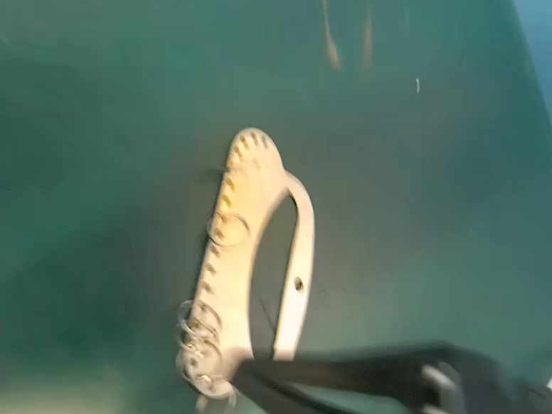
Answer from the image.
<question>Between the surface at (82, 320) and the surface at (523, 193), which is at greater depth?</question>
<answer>The surface at (523, 193) lies farther out.</answer>
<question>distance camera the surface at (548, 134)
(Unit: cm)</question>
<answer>The depth is 61.9 cm.</answer>
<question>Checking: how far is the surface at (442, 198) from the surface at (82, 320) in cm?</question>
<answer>I'd say 32.9 cm.</answer>
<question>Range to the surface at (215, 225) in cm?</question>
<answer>It's about 28.2 cm away.</answer>
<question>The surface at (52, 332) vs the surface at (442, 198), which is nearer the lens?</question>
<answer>Going with the surface at (52, 332).</answer>
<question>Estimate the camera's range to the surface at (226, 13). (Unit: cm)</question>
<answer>It's roughly 30.5 cm from the lens.</answer>
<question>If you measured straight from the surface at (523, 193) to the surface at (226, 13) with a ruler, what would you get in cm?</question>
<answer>My estimate is 37.8 cm.</answer>
